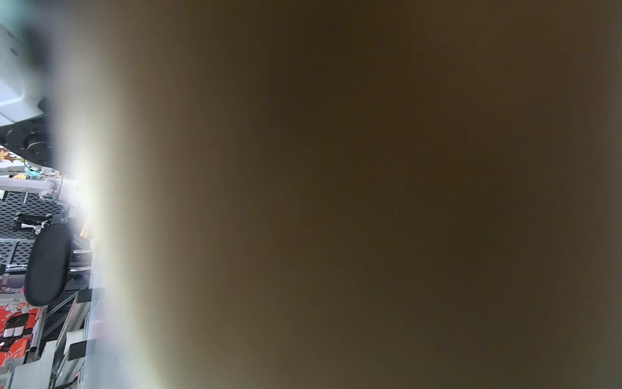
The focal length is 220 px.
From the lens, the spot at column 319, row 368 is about 0.053m away.
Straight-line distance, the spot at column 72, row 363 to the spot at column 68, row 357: 0.018m.
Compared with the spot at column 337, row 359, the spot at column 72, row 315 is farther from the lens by 0.499m.
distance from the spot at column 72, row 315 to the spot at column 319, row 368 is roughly 0.816m
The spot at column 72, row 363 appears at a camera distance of 0.495m.
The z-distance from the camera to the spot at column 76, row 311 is 0.546m.
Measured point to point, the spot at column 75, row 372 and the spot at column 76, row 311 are 0.126m apart.
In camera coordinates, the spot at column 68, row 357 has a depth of 0.490m.
